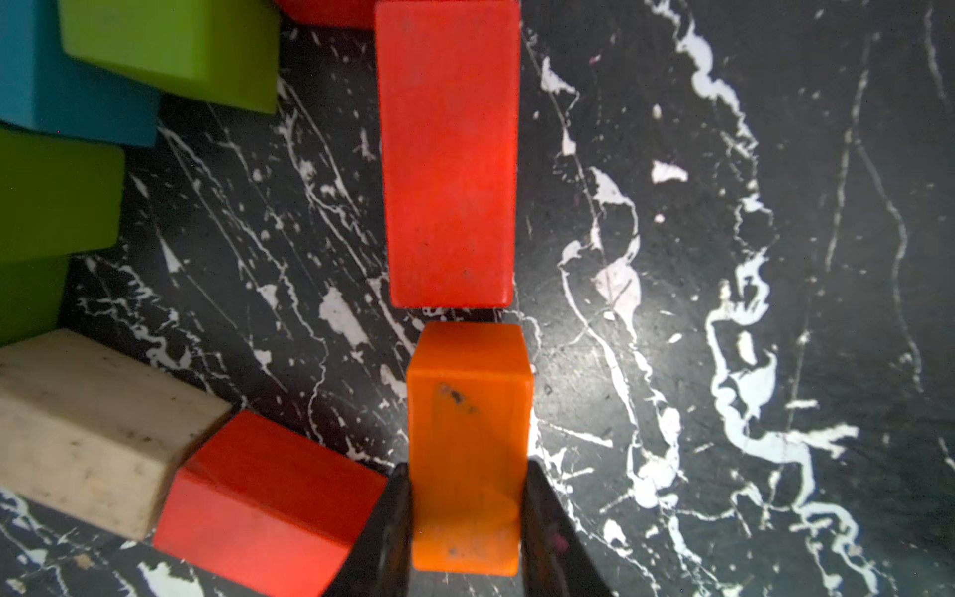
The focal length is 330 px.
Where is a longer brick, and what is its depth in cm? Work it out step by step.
Location: (448, 155)
Edge pixels: (381, 154), (517, 154)
Apparent size = 517 - 381 = 136 px
Actual size: about 2.8 cm
Depth = focal length * actual size / apparent size = 330 * 2.8 / 136 = 6.8 cm
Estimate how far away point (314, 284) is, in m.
0.107
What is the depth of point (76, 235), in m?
0.093
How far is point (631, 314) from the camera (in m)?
0.110
